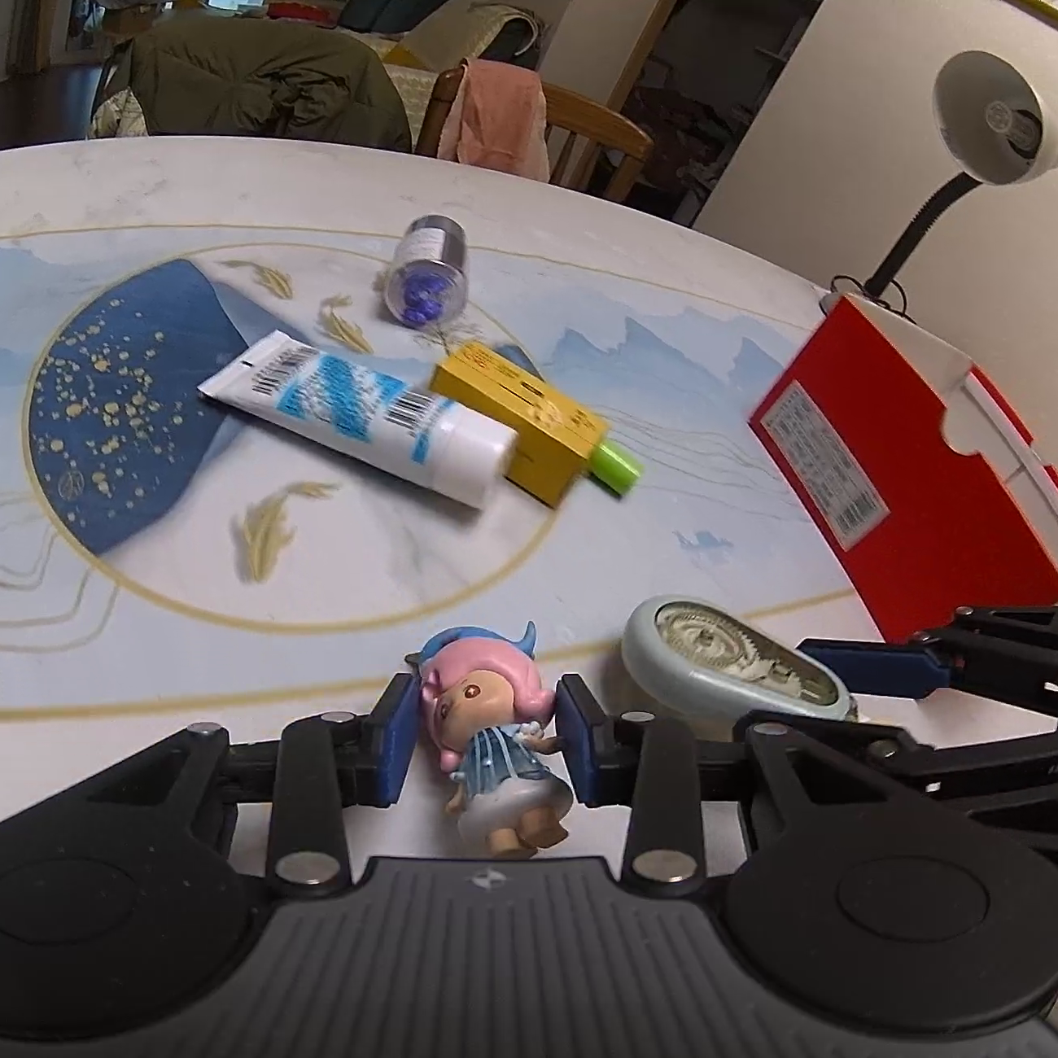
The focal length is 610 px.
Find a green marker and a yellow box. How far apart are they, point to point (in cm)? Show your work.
Green marker: pixel (616, 469), depth ≈ 26.8 cm
Yellow box: pixel (526, 416), depth ≈ 23.7 cm
Offset in the image plane ≈ 4.5 cm
Depth offset = 26.8 - 23.7 = 3.1 cm
Distance = sqrt(offset in the image plane^2 + depth offset^2) = sqrt(4.5^2 + 3.1^2) = 5.5 cm
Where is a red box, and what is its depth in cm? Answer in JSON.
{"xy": [917, 465], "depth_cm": 26.3}
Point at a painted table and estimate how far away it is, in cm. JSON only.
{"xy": [6, 611], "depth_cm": 14.9}
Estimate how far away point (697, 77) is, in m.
3.42
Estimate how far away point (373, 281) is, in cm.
31.9
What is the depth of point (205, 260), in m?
0.29
